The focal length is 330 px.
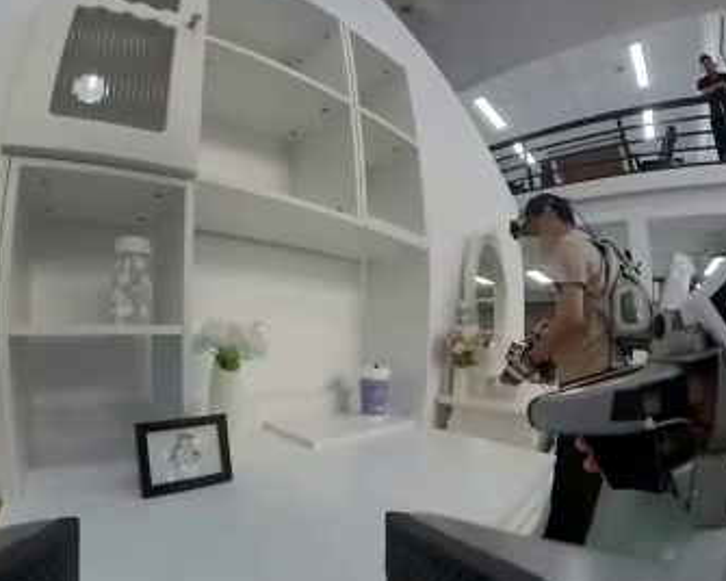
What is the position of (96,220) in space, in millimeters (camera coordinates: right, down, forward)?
(-508, -170, 514)

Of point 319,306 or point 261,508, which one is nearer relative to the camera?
point 261,508

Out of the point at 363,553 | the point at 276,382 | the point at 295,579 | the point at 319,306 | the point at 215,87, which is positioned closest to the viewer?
the point at 295,579

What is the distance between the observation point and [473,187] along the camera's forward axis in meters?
2.057

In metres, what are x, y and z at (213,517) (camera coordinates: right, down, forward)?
(-0.172, 0.285, 0.315)

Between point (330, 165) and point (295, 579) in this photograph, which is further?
point (330, 165)

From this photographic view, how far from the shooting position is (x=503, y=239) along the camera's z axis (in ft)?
7.817

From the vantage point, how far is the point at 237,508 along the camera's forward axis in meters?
0.350

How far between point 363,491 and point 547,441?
115.7cm

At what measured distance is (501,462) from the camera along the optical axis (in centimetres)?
63.9

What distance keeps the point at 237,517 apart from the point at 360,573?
0.175 m

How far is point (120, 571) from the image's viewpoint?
0.572ft

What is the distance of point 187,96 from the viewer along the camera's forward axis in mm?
477

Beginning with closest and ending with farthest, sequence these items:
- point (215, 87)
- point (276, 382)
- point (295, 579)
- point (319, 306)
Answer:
point (295, 579)
point (215, 87)
point (276, 382)
point (319, 306)

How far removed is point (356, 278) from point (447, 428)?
2.680 feet

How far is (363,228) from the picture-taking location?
81.1cm

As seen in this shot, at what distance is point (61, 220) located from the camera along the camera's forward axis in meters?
0.471

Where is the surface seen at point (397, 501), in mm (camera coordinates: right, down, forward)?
(68, 300, 430)

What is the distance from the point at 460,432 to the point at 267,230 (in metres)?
1.172

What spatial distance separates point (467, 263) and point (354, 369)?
0.979 m

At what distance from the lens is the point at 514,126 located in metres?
5.313

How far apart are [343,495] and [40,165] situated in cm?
65.9

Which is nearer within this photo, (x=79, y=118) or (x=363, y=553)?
(x=363, y=553)
